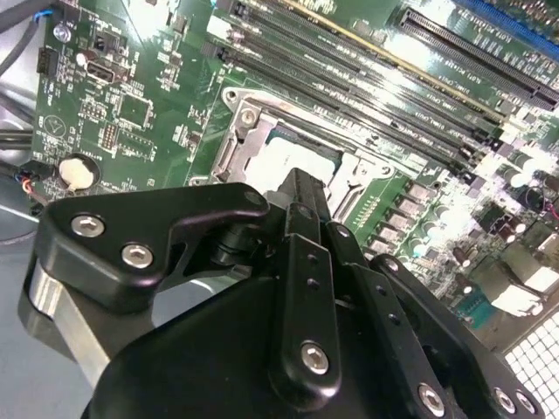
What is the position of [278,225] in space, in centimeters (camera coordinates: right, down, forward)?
(0.0, 0.6, 11.7)

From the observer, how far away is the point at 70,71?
181 millimetres

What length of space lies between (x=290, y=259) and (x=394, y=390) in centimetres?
3.7

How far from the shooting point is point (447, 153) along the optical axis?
0.190 meters

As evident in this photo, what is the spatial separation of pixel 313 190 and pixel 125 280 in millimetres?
95

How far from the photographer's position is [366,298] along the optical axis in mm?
89

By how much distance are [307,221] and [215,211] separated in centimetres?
3.5

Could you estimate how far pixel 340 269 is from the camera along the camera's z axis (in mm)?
105

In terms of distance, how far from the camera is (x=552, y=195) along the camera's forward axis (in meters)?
0.199

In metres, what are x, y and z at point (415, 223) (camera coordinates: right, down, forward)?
(0.085, 0.010, 0.214)

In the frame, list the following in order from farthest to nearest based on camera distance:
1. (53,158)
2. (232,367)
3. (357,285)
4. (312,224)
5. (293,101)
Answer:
(53,158)
(293,101)
(312,224)
(357,285)
(232,367)

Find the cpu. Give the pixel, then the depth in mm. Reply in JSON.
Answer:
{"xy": [289, 160], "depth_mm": 191}

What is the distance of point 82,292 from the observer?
2.68 inches

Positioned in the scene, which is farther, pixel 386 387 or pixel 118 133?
pixel 118 133

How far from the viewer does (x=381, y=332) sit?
7.8cm

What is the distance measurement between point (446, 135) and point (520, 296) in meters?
0.105

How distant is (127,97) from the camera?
0.187m

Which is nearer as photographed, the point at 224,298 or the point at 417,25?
the point at 224,298
